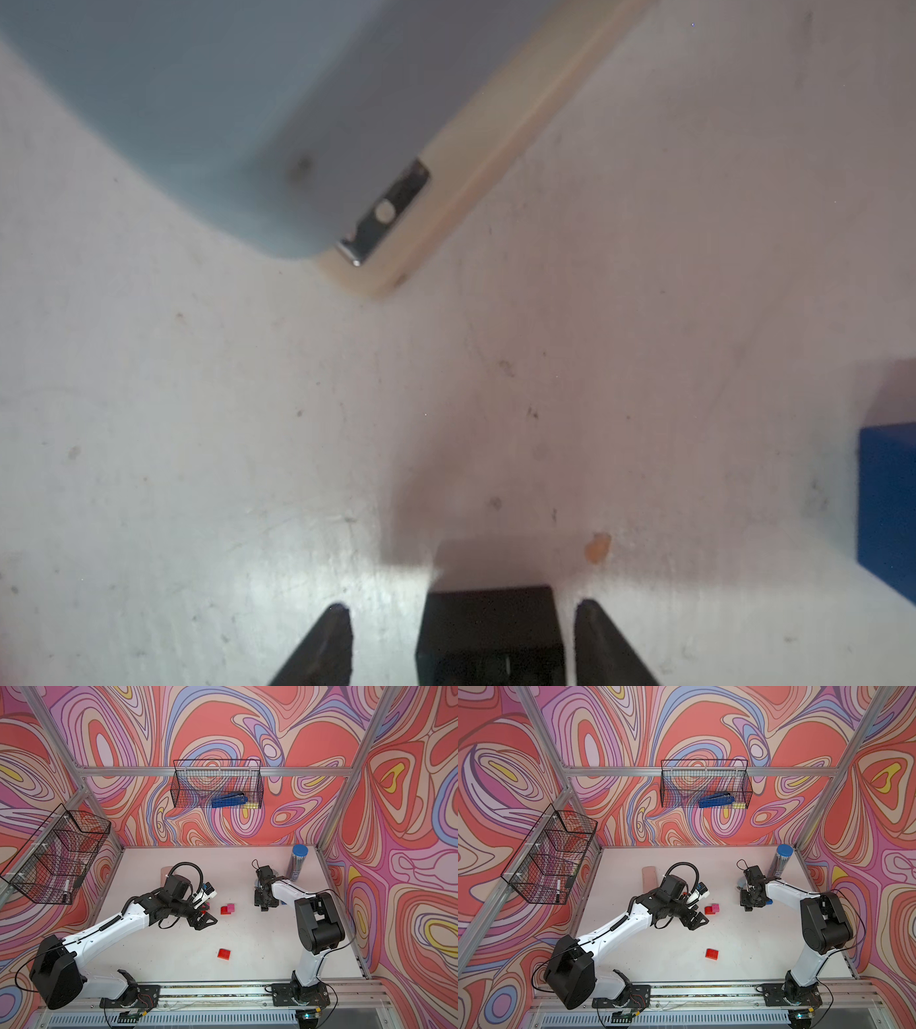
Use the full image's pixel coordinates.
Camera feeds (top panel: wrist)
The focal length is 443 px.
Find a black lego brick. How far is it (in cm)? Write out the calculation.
Location: (492, 658)
Edge pixels: (417, 685), (566, 676)
Apparent size = sqrt((566 - 417)^2 + (685 - 676)^2) = 149 px
Physical size: about 3.3 cm
Depth = focal length * physical size / apparent size = 443 * 3.3 / 149 = 9.8 cm
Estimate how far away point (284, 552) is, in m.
0.12
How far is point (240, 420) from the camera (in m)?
0.11
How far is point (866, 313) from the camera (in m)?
0.10
